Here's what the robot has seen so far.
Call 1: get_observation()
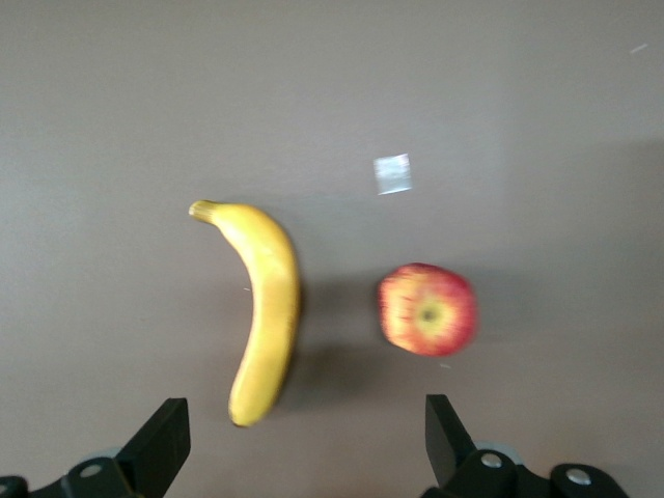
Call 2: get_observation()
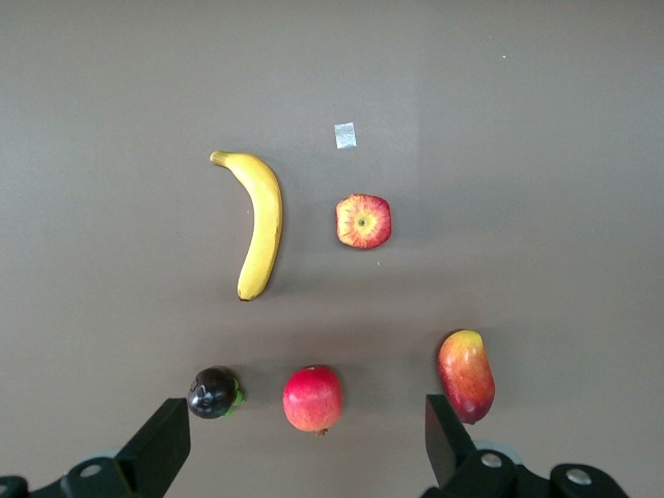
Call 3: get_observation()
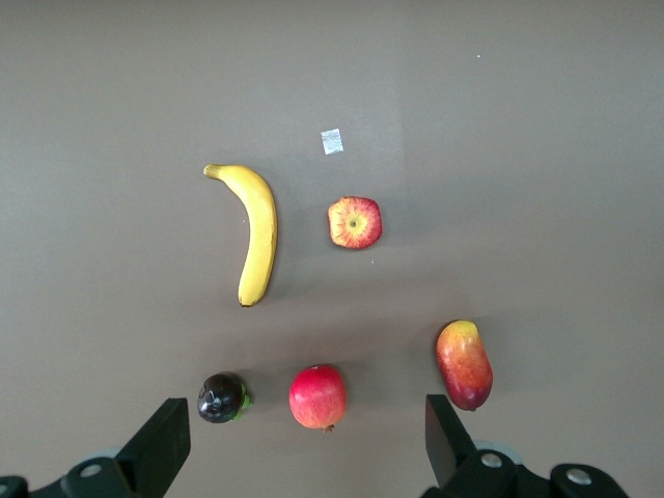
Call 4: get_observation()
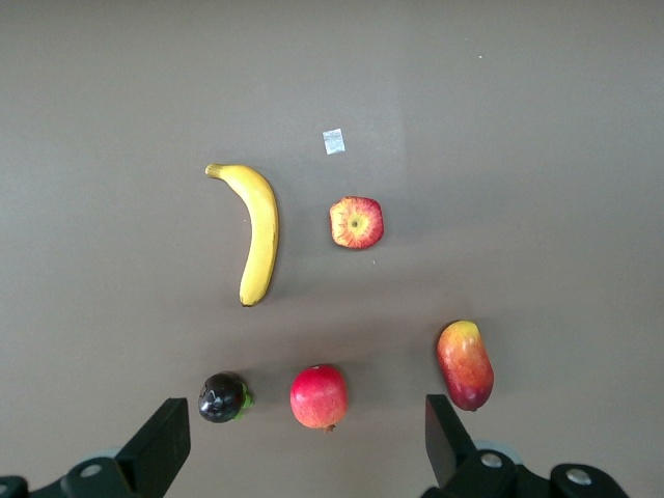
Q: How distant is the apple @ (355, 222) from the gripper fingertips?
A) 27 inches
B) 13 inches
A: B
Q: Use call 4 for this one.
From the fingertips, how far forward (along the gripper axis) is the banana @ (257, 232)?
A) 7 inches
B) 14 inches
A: B
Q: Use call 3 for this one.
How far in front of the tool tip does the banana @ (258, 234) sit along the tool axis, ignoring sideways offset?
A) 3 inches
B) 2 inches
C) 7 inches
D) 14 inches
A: D
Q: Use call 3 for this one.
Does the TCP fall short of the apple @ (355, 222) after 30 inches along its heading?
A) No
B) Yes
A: A
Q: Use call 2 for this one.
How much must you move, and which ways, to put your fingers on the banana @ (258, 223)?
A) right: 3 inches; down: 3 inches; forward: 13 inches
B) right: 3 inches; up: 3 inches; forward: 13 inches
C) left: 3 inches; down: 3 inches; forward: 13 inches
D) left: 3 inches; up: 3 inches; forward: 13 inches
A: D
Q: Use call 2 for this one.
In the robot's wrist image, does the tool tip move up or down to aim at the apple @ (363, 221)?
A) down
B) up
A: B
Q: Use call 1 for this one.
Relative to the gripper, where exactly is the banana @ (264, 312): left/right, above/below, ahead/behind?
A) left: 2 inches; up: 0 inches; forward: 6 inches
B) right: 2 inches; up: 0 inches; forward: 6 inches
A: A
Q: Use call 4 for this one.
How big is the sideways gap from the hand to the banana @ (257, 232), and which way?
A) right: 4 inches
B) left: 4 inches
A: B
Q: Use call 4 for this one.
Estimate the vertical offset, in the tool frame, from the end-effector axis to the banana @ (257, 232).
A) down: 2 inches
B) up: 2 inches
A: B
